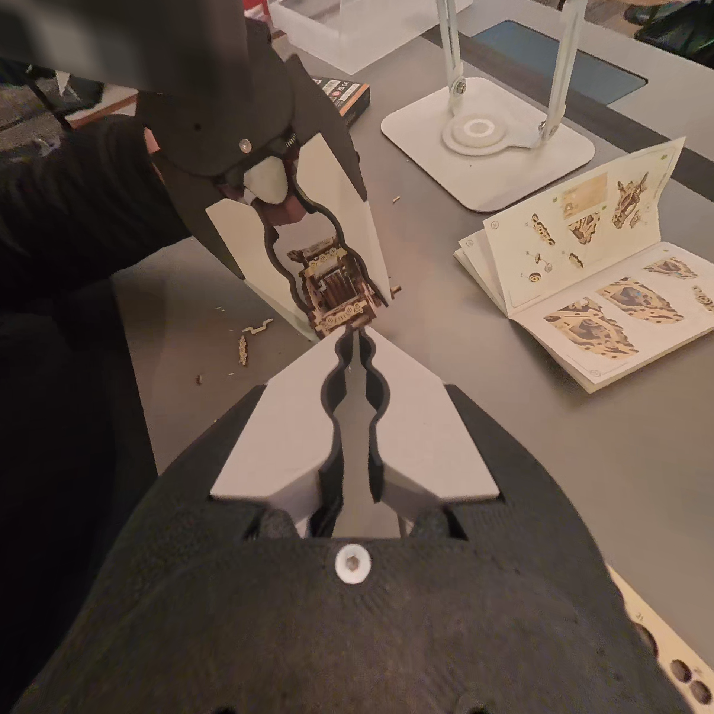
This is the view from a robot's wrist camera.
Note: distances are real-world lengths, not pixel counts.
pixel column 502, row 145 to pixel column 692, row 427 straight line - 335 mm
farther of pixel column 505, row 119 and pixel column 470, row 245 - pixel column 505, row 119
estimated 3D distance, pixel column 464, row 318 to pixel column 505, row 119 - 286 mm
pixel column 502, row 145 depth estimate - 350 mm
depth to pixel column 331, row 403 - 102 mm
true distance pixel column 331, row 403 to pixel column 601, row 334 - 242 mm
pixel column 601, row 334 z-depth - 234 mm
